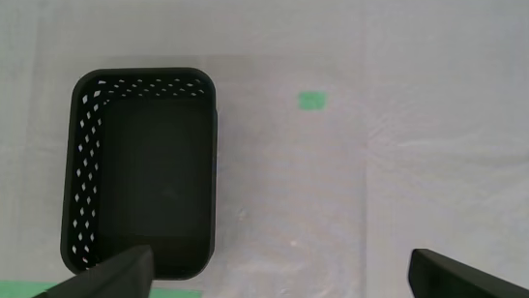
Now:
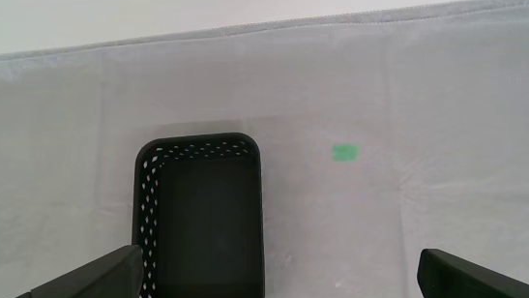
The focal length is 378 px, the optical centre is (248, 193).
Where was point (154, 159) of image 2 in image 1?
[96, 93]
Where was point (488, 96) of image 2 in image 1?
[470, 48]
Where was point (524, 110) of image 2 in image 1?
[505, 67]
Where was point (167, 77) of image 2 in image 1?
[117, 0]
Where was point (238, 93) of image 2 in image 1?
[197, 25]
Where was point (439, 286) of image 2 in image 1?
on the gripper
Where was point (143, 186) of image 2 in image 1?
[81, 124]
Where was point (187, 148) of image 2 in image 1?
[134, 83]
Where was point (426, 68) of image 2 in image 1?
[408, 12]
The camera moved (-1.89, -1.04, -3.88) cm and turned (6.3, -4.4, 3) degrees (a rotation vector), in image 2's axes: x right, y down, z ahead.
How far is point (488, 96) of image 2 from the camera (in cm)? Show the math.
Same point in image 1: (470, 48)
Lens distortion: small
With the camera's turn undone = (470, 48) rotated by (-6.3, 4.4, -3) degrees = (494, 76)
Shift in y = 76 − 96 = -20 px
Pixels from centre = 76 − 193 = -117 px
Depth = (focal length × move down − pixels from centre × move ahead) ÷ shift = (378 × (-1.04) − (-117) × (-3.88)) ÷ (-20) = (-393.12 − 453.96) ÷ (-20) = -847.08 ÷ (-20) = 42.4 cm
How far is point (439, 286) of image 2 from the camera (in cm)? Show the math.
Same point in image 1: it moves with the camera, so can't triangulate
Depth ≈ 9.6 cm
